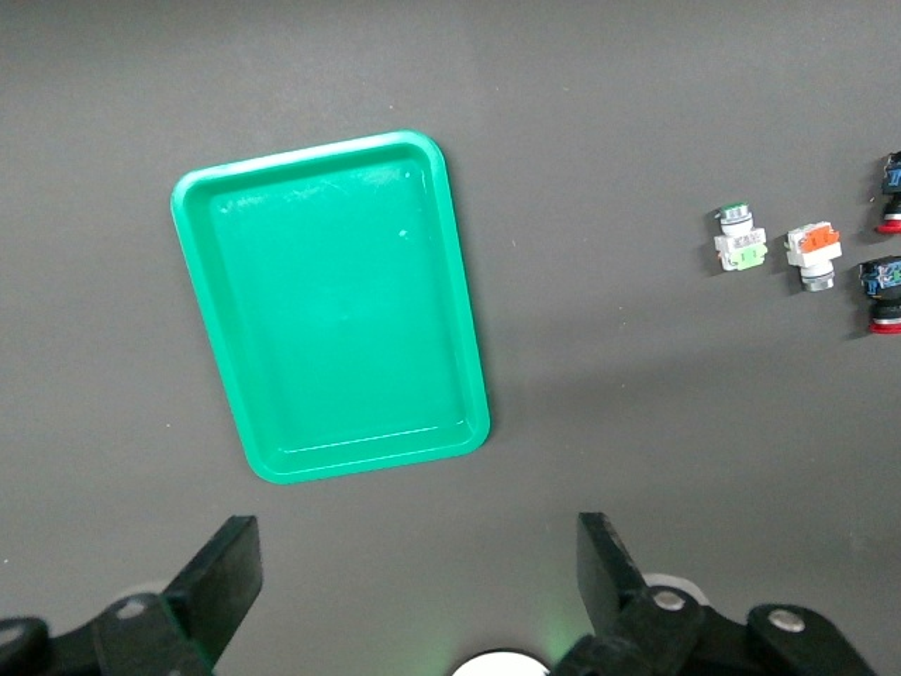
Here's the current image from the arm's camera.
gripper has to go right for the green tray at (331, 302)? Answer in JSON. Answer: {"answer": false}
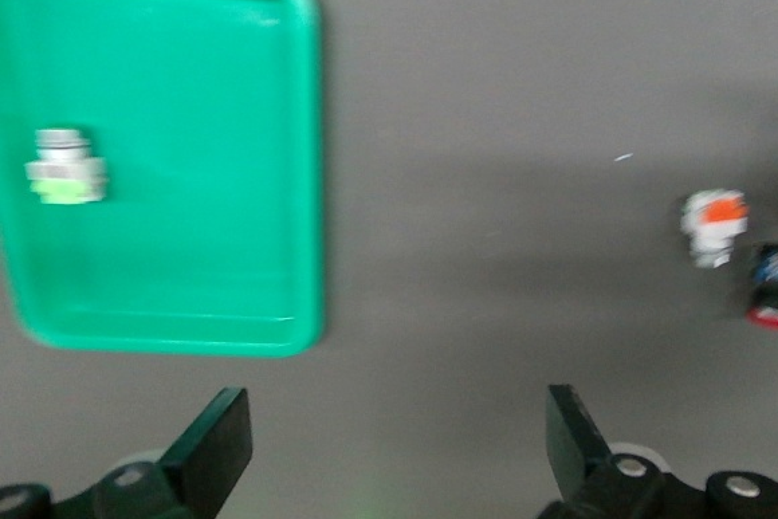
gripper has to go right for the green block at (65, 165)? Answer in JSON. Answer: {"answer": false}
